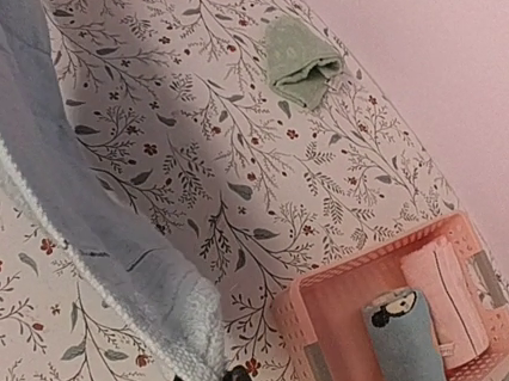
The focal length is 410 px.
- the towel @ 302,62 width (millimetres): 128
